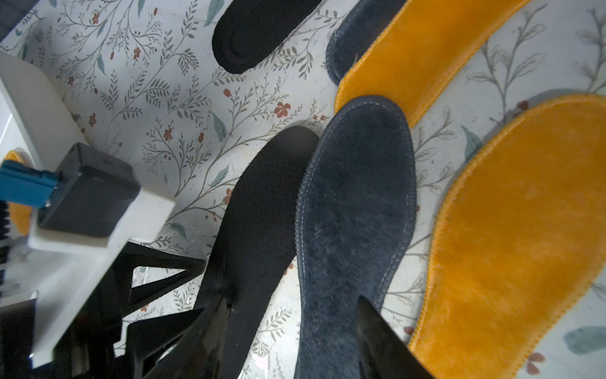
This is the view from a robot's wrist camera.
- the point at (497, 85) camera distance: 14.7 cm
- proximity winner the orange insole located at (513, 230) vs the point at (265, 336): The orange insole located at (513, 230)
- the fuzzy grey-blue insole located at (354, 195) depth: 16.4 cm
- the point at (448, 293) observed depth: 14.5 cm
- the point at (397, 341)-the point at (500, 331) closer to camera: The point at (397, 341)
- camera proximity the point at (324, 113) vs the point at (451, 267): The point at (451, 267)
